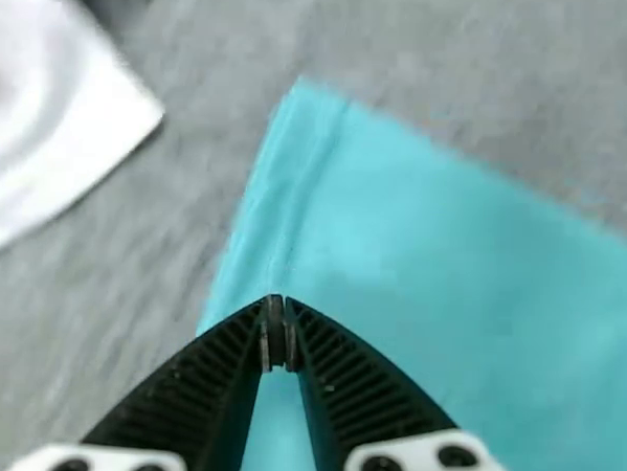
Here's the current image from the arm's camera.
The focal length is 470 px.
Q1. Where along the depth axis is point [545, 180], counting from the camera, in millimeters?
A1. about 174 mm

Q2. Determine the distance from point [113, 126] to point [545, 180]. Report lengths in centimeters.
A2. about 15.0 cm

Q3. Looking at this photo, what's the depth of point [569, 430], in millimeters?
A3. about 171 mm

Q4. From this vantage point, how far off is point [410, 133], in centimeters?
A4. about 16.7 cm

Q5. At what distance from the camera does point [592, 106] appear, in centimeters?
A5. about 17.7 cm

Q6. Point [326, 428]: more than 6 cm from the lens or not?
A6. yes

